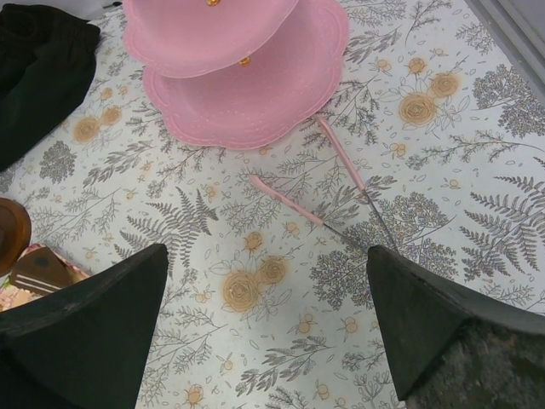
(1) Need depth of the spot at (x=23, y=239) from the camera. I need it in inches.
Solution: 18.3
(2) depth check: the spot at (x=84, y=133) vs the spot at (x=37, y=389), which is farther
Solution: spot at (x=84, y=133)
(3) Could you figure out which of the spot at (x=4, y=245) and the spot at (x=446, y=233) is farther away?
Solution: spot at (x=4, y=245)
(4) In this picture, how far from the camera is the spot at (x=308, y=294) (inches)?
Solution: 15.1
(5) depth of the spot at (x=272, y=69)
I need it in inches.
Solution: 18.1
